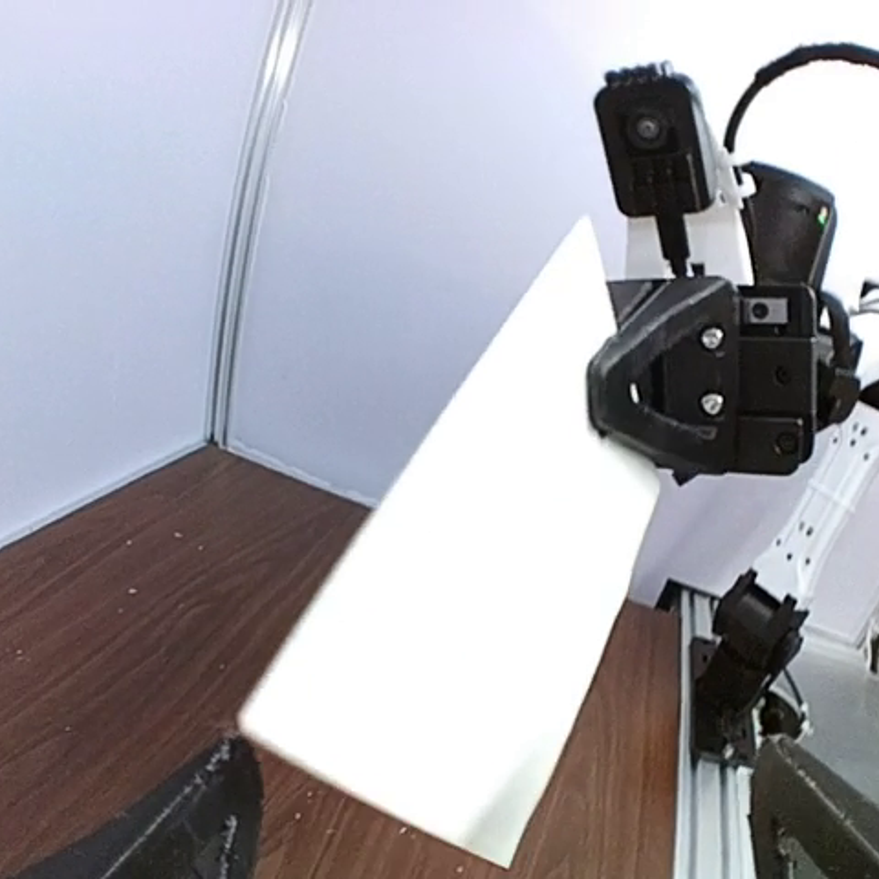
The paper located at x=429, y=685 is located 0.02 m from the end effector's fingertips.
